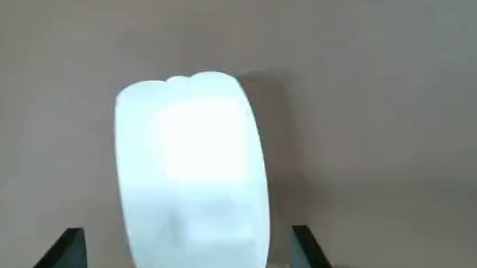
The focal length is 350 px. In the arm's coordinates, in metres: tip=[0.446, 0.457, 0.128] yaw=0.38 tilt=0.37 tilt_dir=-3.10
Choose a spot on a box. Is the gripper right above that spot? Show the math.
Box: at (191, 178)
Going straight down, the gripper lands at: (246, 184)
Offset right in the picture ~ -0.043 m
Offset up in the picture ~ 0.001 m
Picture right, in the arm's axes = (cos(yaw), sin(yaw)) = (cos(0.38), sin(0.38)) = (0.929, 0.371)
Picture up, in the arm's axes = (-sin(yaw), cos(yaw)) = (-0.371, 0.929)
Move = offset right * picture right + offset up * picture up = -0.043 * (0.929, 0.371) + 0.001 * (-0.371, 0.929) = (-0.040, -0.015) m
Goal = tip + move = (0.446, 0.457) + (-0.040, -0.015) = (0.406, 0.442) m
Distance to move = sqrt((-0.040)**2 + (-0.015)**2) = 0.043 m
Lined up (within 0.02 m)? 0.043 >= 0.02, so no
